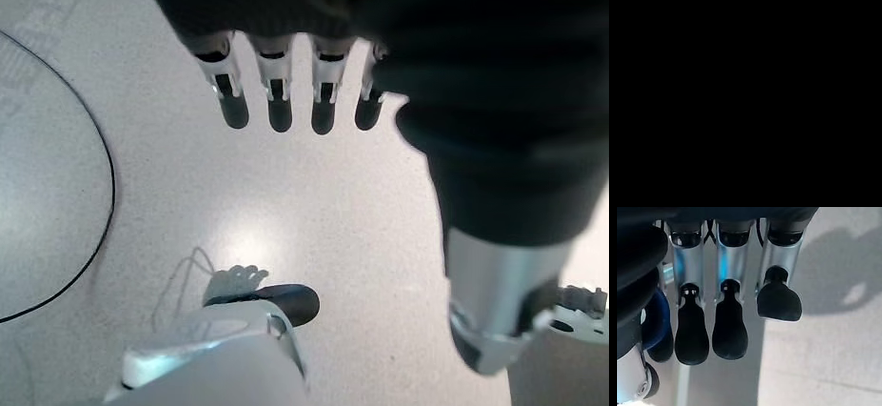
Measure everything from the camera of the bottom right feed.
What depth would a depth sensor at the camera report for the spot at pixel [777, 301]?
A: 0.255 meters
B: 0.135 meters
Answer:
B
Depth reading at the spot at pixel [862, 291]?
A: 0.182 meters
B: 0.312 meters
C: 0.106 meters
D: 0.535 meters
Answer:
D
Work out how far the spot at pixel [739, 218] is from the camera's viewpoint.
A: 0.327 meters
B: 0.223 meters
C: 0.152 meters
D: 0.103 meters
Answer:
D
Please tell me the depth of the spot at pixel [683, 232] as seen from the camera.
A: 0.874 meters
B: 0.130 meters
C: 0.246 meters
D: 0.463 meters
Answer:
B
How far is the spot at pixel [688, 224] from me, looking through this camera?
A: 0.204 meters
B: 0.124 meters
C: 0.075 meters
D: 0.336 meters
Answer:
B
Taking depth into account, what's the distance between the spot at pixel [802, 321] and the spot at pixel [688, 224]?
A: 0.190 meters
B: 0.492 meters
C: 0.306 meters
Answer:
B
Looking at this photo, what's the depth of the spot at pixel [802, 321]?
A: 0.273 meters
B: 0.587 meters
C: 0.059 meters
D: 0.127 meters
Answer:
B
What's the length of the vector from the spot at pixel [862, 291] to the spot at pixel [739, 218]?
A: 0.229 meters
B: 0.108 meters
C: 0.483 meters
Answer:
C
